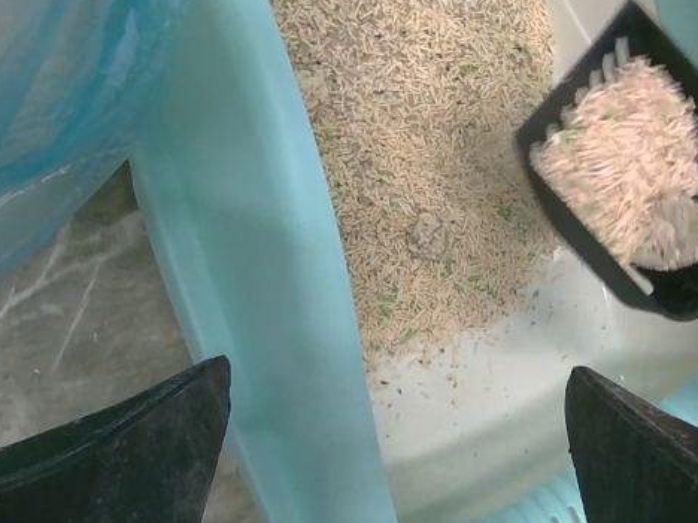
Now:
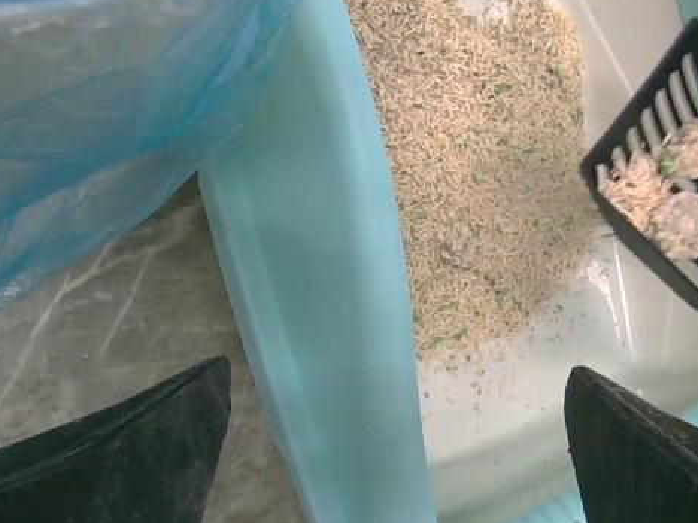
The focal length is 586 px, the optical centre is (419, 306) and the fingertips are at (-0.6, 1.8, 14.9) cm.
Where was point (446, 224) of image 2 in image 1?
[412, 215]
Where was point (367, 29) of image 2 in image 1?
[319, 13]
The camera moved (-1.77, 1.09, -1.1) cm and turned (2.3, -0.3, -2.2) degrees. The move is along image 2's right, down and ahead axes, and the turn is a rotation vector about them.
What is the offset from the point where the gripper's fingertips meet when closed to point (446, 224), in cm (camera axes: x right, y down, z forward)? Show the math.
In image 1: (412, 215)
Lens distortion: small
With the camera's turn undone = (412, 215) rotated by (-2.3, 0.3, 2.2) degrees = (418, 239)
Shift in x = 418 - 446 = -28 px
Pixels from centre = 418 - 419 = -1 px
Depth = (focal length * move right - pixels from centre * move ahead) / shift = (586 * (-1.77) - (-1) * (-1.1)) / (-28) = (-1037.22 - 1.1) / (-28) = -1038.32 / (-28) = 37.1 cm
Right of the camera = (x - centre x) * depth / focal length = (446 - 419) * 37.1 / 586 = 1.7 cm
Down from the camera = (y - centre y) * depth / focal length = (224 - 306) * 37.1 / 586 = -5.2 cm
From the fingertips = (right, down, depth) - fingertips = (1.7, -5.2, 37.1) - (-0.6, 1.8, 14.9) = (2.3, -7.0, 22.2) cm
Would the fingertips close on that exact spot? no
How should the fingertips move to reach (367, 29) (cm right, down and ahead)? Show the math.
In image 1: (319, 13)
Lens distortion: small
With the camera's turn undone = (319, 13) rotated by (-2.3, 0.3, 2.2) degrees = (335, 39)
Shift in x = 335 - 367 = -32 px
Pixels from centre = 335 - 419 = -84 px
Depth = (focal length * move right - pixels from centre * move ahead) / shift = (586 * (-1.77) - (-84) * (-1.1)) / (-32) = (-1037.22 - 92.4) / (-32) = -1129.62 / (-32) = 35.3 cm
Right of the camera: about -3.2 cm
Down from the camera: about -16.9 cm
From the fingertips = (right, down, depth) - fingertips = (-3.2, -16.9, 35.3) - (-0.6, 1.8, 14.9) = (-2.6, -18.7, 20.4) cm
Would the fingertips close on that exact spot? no
